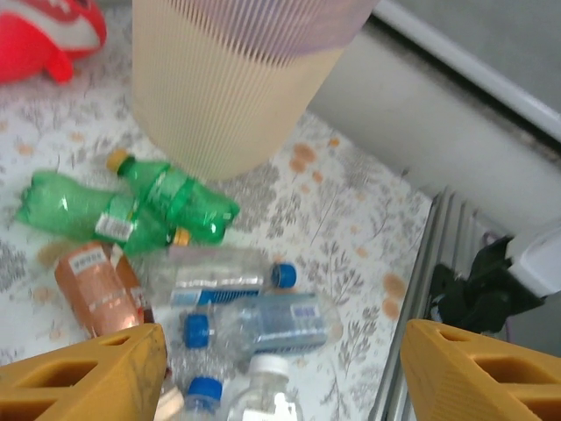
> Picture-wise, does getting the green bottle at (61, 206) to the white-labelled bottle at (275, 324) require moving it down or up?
down
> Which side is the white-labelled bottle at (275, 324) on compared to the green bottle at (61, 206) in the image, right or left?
right
